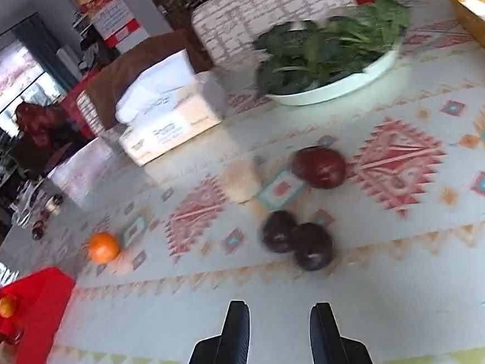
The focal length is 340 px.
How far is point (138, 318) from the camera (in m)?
0.256
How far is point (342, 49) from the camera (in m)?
0.288
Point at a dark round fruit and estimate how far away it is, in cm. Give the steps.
Pixel: (279, 227)
Edges: (275, 252), (282, 211)
Size in pixels = sqrt((282 - 275)**2 + (252 - 211)**2) = 42 px
Physical size ~ 2.7 cm
Depth = focal length * physical size / size in pixels = 340 * 2.7 / 42 = 21.9 cm
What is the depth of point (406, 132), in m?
0.244
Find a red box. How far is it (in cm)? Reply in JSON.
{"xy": [42, 295], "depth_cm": 30.7}
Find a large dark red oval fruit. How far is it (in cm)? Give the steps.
Pixel: (319, 167)
Edges: (314, 186), (323, 146)
Size in pixels = sqrt((323 - 314)**2 + (186 - 146)**2) = 41 px
Physical size ~ 2.9 cm
Depth = focal length * physical size / size in pixels = 340 * 2.9 / 41 = 24.0 cm
